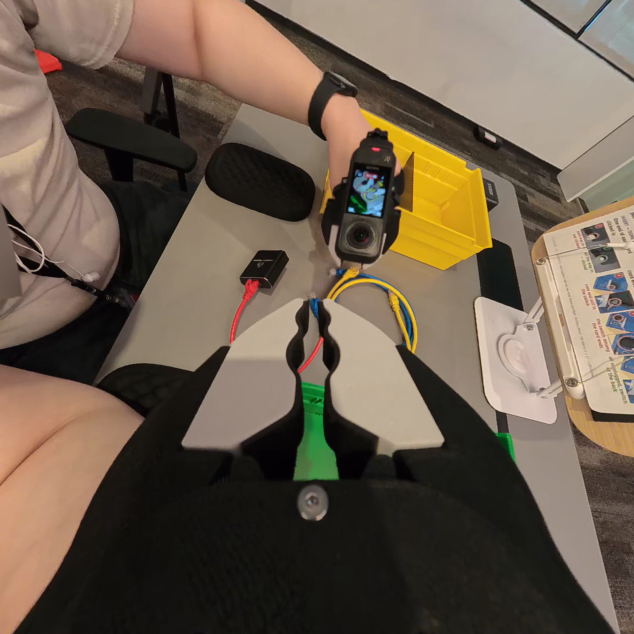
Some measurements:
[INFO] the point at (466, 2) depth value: 75.5 inches.
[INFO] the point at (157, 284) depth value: 14.0 inches.
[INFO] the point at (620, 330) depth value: 13.0 inches.
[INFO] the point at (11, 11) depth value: 9.3 inches.
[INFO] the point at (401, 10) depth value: 78.8 inches.
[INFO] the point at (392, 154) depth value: 10.2 inches.
